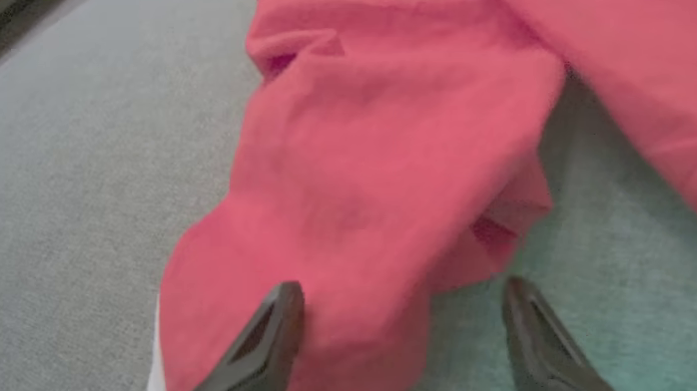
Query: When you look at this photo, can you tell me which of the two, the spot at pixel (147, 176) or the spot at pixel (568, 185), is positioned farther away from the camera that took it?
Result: the spot at pixel (147, 176)
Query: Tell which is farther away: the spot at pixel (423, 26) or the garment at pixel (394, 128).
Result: the spot at pixel (423, 26)
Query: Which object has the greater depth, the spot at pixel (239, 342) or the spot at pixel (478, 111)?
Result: the spot at pixel (478, 111)
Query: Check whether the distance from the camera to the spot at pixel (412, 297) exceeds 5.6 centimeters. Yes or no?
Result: yes
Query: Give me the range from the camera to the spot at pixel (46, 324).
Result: 19 centimeters
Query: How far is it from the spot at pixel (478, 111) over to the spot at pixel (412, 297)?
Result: 5 centimeters
